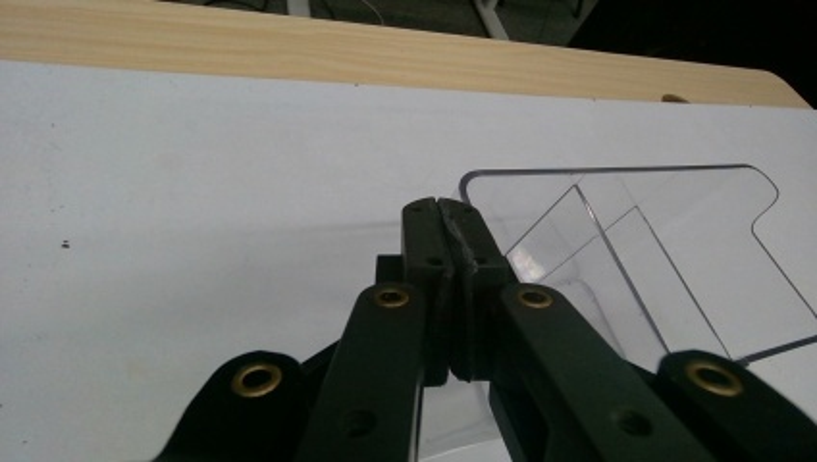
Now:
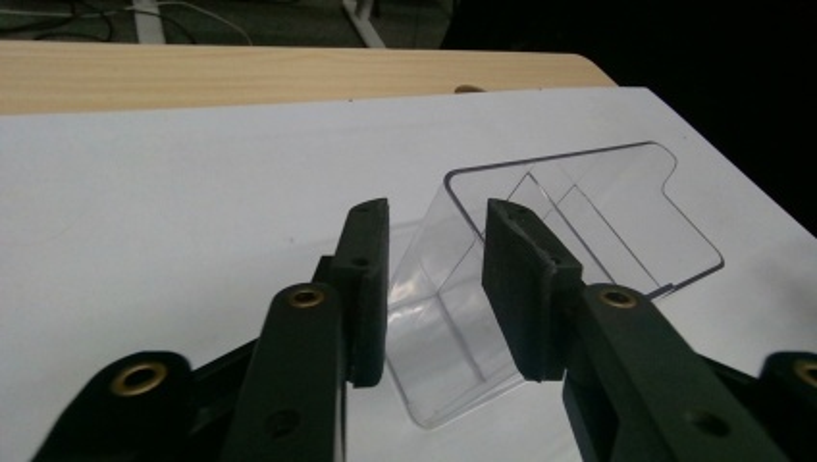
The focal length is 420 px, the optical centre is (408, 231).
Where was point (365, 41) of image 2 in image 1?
[488, 30]
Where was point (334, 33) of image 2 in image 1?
[458, 19]
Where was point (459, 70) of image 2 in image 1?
[662, 78]
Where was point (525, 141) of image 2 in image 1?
[741, 156]
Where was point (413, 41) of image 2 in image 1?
[534, 34]
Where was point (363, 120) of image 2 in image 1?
[606, 119]
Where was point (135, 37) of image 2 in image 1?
[285, 8]
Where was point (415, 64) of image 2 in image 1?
[624, 69]
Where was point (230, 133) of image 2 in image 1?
[512, 119]
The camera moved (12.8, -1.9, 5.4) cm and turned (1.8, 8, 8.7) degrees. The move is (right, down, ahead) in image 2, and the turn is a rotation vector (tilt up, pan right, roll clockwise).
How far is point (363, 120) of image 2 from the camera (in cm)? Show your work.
In image 1: (606, 119)
Lens distortion: small
With the camera's turn undone = (606, 119) rotated by (-1.8, -8, -8.7) degrees = (521, 116)
Shift in x = 521 − 363 = 158 px
Pixels from centre = 521 − 408 = 113 px
Depth = (focal length × move right − pixels from centre × move ahead) ÷ shift = (420 × 12.8 − 113 × 5.4) ÷ 158 = (5376 − 610.2) ÷ 158 = 4765.8 ÷ 158 = 30.2 cm
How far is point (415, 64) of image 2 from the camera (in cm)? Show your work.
In image 1: (624, 69)
Lens distortion: small
With the camera's turn undone = (624, 69) rotated by (-1.8, -8, -8.7) degrees = (529, 68)
Shift in x = 529 − 415 = 114 px
Pixels from centre = 529 − 408 = 121 px
Depth = (focal length × move right − pixels from centre × move ahead) ÷ shift = (420 × 12.8 − 121 × 5.4) ÷ 114 = (5376 − 653.4) ÷ 114 = 4722.6 ÷ 114 = 41.4 cm
